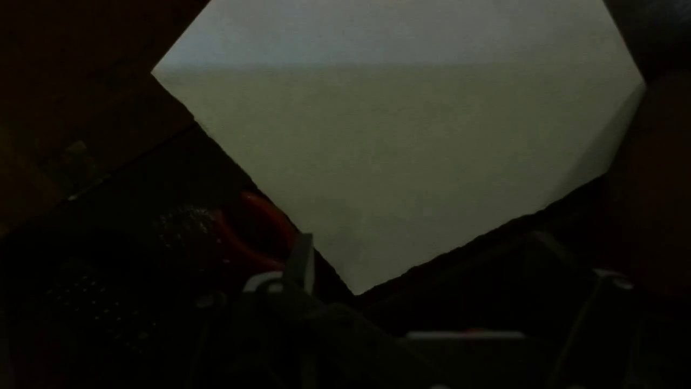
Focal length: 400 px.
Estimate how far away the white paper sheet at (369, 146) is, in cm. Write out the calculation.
True size ≈ 30.9 cm
Opposite edges: (222, 146), (616, 146)
Apparent size = 616 - 222 = 394 px
Depth = focal length * true size / apparent size = 400 * 30.9 / 394 = 31.4 cm
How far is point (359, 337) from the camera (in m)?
0.087
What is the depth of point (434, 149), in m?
0.309
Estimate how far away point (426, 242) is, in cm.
35.0
